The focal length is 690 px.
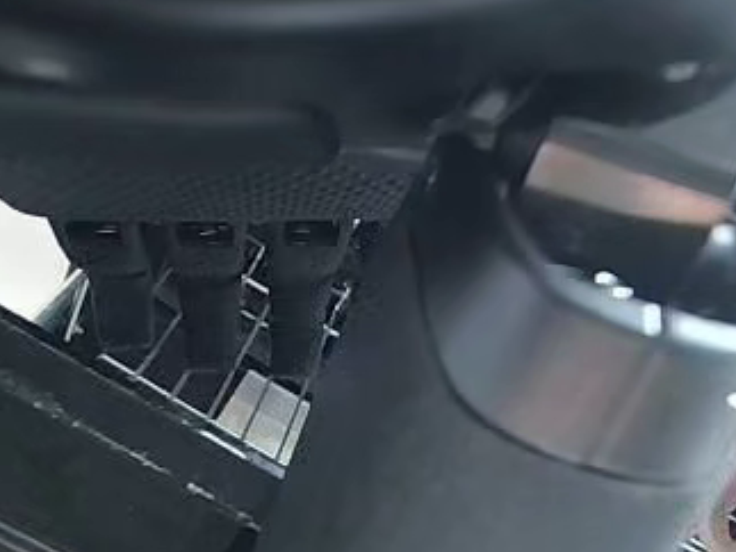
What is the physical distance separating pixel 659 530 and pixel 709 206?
2.6 centimetres

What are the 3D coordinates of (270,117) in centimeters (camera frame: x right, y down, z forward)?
(-0.8, -1.3, 5.6)

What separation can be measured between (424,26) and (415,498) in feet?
0.12

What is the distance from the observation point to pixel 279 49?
0.05 meters

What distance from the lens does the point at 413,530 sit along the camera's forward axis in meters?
0.06

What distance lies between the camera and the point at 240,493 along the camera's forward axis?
0.530ft

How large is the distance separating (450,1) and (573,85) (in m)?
0.01

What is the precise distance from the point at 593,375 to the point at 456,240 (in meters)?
0.01

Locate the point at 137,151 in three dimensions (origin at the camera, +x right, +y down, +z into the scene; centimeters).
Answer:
(-2.1, -1.1, 6.2)

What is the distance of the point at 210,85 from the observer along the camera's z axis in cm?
5.2

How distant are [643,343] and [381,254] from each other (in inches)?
0.95

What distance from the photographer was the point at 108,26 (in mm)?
47

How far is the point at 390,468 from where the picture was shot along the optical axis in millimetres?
60

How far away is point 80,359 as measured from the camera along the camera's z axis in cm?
14.7

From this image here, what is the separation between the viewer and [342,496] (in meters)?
0.06

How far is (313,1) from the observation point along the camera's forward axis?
0.05 metres

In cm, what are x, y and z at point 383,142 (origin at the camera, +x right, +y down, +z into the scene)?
(0.1, -1.1, 6.2)

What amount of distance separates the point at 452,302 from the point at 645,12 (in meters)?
0.02
